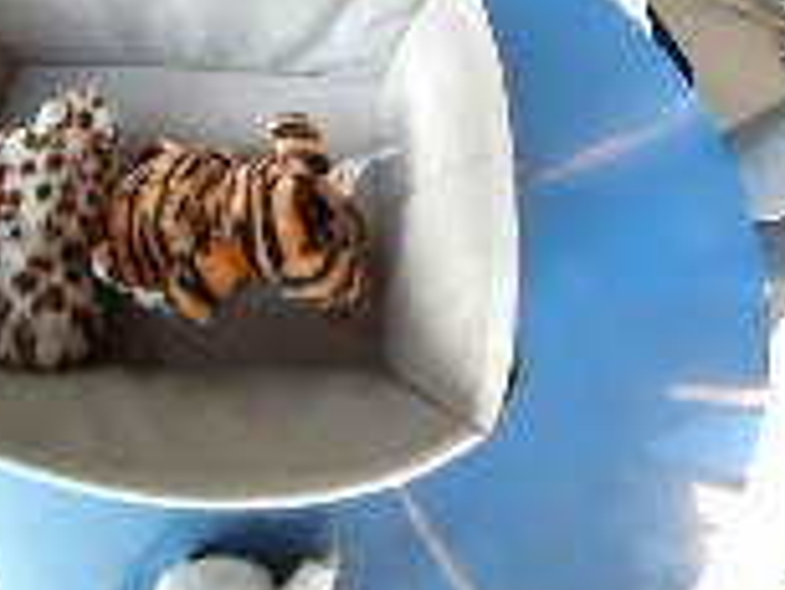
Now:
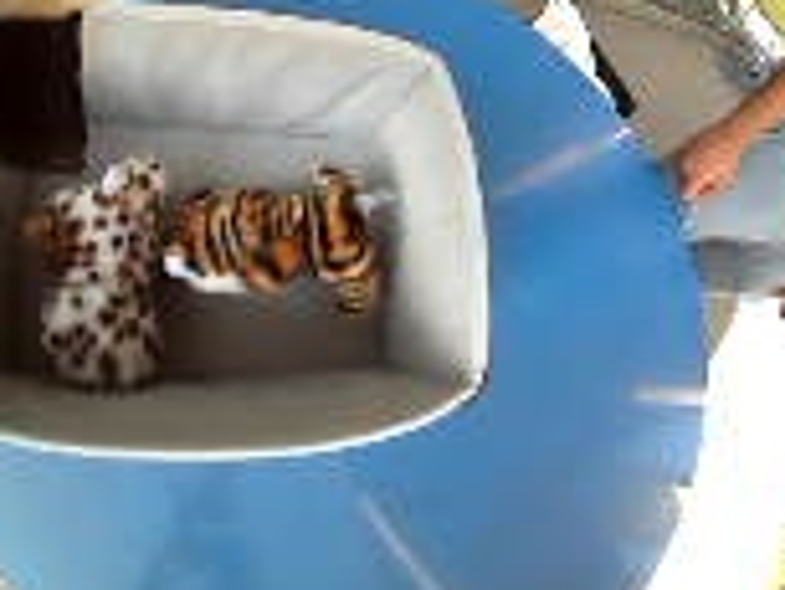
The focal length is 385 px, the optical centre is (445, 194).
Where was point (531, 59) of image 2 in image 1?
[584, 13]
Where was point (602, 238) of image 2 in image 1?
[664, 219]
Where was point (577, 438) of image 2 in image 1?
[620, 459]
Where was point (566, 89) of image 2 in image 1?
[623, 43]
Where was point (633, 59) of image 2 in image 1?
[688, 35]
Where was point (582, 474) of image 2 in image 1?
[622, 500]
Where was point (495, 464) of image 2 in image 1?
[518, 489]
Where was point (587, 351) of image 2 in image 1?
[641, 355]
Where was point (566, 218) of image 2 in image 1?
[623, 191]
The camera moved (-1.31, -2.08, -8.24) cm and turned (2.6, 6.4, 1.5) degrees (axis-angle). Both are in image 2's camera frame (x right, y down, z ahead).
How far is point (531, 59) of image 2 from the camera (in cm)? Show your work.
Same point in image 1: (584, 13)
Lens distortion: too large to triangulate
Depth ≈ 57.3 cm
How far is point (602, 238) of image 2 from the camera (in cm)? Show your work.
Same point in image 1: (664, 219)
Lens distortion: too large to triangulate
Depth ≈ 52.4 cm
